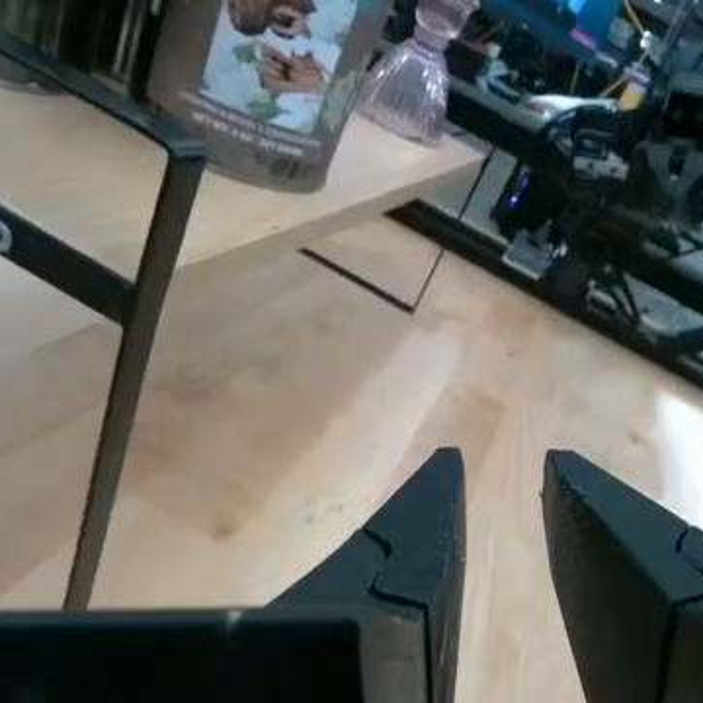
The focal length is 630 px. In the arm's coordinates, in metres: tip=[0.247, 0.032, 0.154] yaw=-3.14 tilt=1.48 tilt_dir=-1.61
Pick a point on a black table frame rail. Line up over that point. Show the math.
Black table frame rail: at (125, 299)
Going straight down, the gripper lands: below the image
Gap right in the image ≈ -0.078 m
Gap up in the image ≈ 0.037 m
Image right, in the arm's axes = (cos(yaw), sin(yaw)) = (cos(-3.14), sin(-3.14)) = (-1.000, -0.002)
Image up, in the arm's axes = (-sin(yaw), cos(yaw)) = (0.002, -1.000)
Move = gap right × image right + gap up × image up = -0.078 × (-1.000, -0.002) + 0.037 × (0.002, -1.000) = (0.078, -0.037) m
New position = tip + move = (0.247, 0.032) + (0.078, -0.037) = (0.325, -0.005) m
Length of the move = √(0.078² + (-0.037)²) = 0.086 m
Lined up before the move (within 0.02 m)? 0.086 ≥ 0.02, so no
